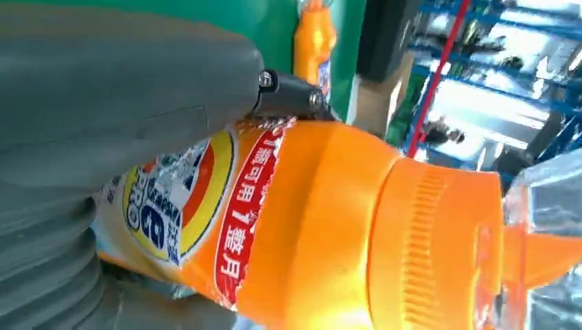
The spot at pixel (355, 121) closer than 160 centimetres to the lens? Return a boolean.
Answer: true
